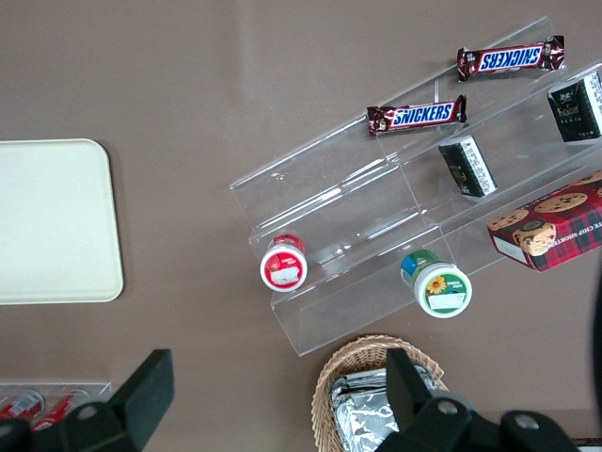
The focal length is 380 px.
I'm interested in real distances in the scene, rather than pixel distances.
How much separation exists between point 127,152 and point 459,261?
50.2 centimetres

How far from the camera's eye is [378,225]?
0.575 m

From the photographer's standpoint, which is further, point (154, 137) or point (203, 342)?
point (203, 342)

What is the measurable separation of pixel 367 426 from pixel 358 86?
0.480 metres

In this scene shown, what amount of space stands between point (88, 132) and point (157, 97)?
117mm

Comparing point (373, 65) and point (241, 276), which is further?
point (241, 276)

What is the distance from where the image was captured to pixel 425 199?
0.567m

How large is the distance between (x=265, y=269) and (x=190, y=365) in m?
0.320

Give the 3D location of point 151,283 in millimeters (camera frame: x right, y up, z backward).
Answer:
(-246, -97, -595)

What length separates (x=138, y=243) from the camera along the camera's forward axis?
58.3cm

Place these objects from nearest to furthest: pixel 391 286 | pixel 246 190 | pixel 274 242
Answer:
pixel 274 242 < pixel 391 286 < pixel 246 190

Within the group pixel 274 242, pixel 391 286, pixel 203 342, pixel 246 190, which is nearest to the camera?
pixel 274 242

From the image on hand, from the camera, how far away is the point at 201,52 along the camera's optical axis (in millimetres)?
532

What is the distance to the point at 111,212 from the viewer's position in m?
0.574

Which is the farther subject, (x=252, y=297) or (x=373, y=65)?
(x=252, y=297)

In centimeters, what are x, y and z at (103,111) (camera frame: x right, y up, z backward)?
(-29.6, 16.3, -54.9)

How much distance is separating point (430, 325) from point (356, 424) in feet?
0.632

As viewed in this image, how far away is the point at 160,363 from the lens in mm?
127

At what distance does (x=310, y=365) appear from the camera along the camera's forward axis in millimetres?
619

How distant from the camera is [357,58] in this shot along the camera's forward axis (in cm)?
53.2

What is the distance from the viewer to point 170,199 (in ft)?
1.870

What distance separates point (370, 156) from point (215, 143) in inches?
9.03

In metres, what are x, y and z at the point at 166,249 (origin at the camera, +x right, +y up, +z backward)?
(-0.219, -0.040, -0.584)
